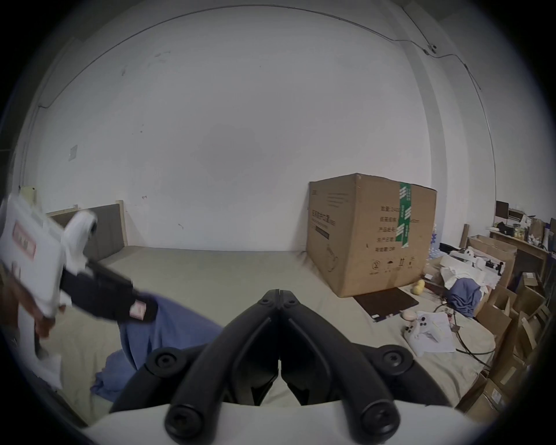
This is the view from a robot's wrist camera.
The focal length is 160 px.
What's the z-distance of the spot at (219, 341) from the camera?
Answer:
0.056 m, roughly.
What's the z-distance of the spot at (401, 303) from the camera?
Answer:
0.499 m, roughly.
What's the z-distance of the spot at (250, 331) from the camera?
Answer:
0.066 m, roughly.
What's the z-distance of the spot at (289, 127) from the camera?
Answer:
1.031 m, roughly.
